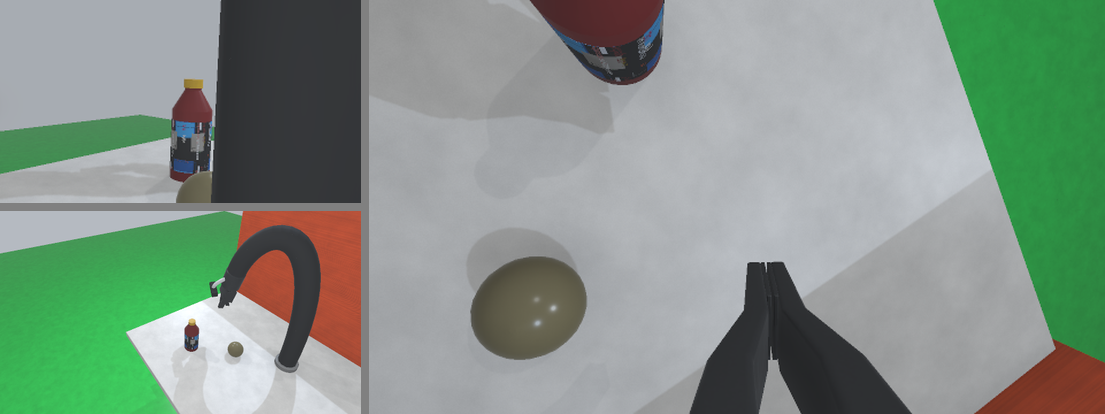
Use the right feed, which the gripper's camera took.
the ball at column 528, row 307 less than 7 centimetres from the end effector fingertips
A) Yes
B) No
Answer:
B)
